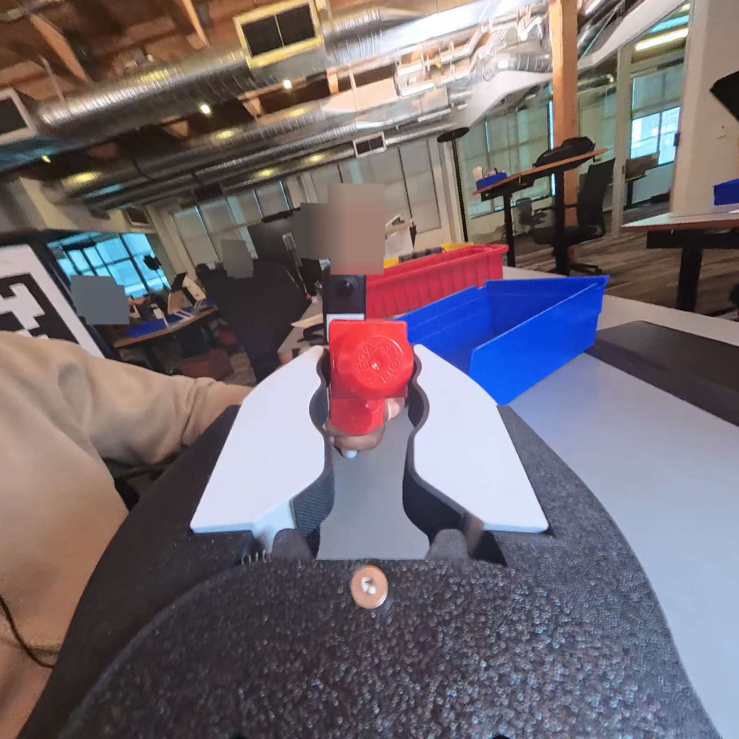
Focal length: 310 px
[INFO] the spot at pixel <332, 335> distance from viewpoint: 0.1 metres
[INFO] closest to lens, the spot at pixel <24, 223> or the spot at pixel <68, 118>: the spot at pixel <68, 118>
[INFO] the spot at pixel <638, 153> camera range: 4.6 metres
